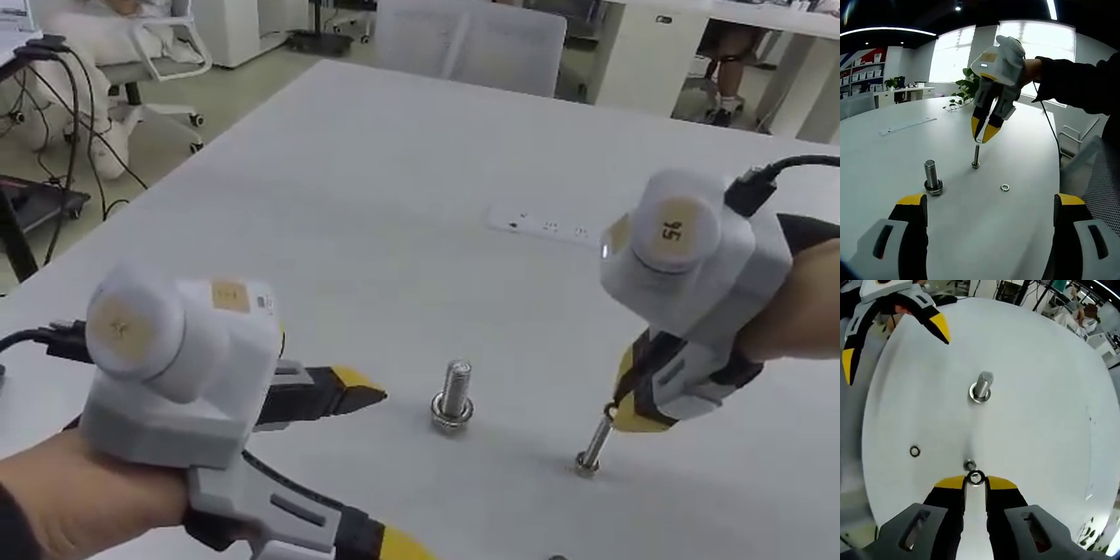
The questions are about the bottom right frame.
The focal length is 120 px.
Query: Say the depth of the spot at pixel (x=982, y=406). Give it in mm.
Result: 212mm
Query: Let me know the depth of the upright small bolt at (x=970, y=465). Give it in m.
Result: 0.185m
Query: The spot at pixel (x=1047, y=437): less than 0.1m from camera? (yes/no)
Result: No
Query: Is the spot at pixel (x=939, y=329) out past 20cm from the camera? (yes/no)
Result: No
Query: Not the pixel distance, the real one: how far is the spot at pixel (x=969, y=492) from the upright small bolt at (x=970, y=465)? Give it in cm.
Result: 4.8cm
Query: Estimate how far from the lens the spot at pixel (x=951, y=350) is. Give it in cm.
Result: 22.5cm
